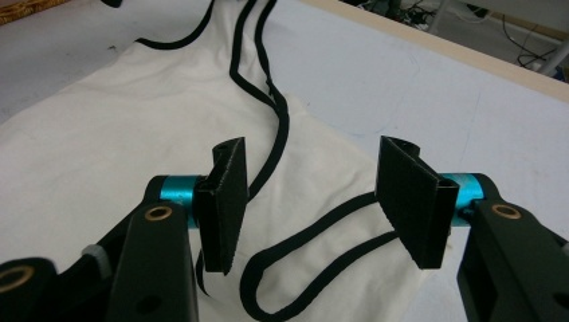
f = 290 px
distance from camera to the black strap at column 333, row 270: 19 cm.
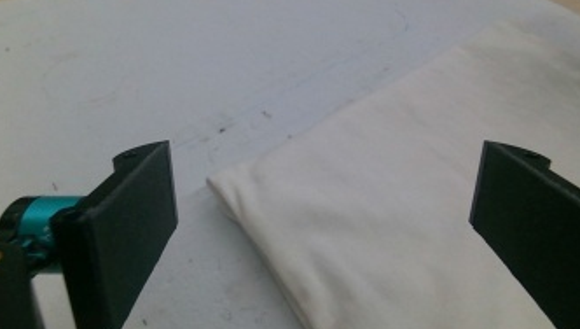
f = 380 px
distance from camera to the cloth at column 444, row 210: 22 cm.
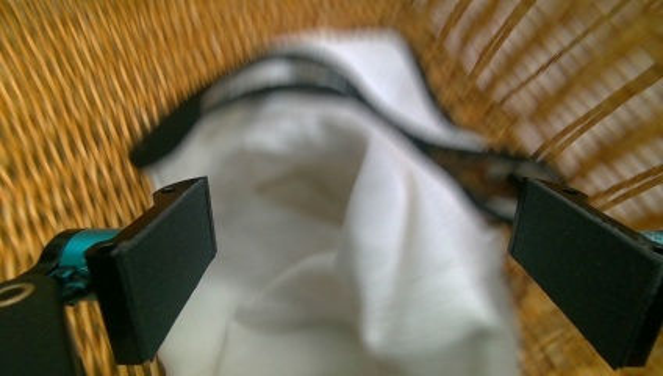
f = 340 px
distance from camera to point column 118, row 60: 19 cm.
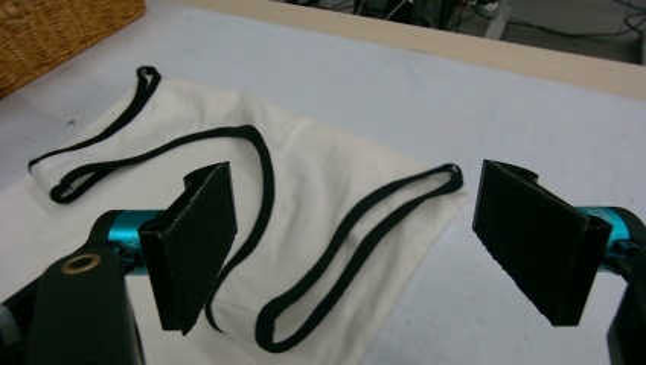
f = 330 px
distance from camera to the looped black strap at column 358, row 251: 21 cm.
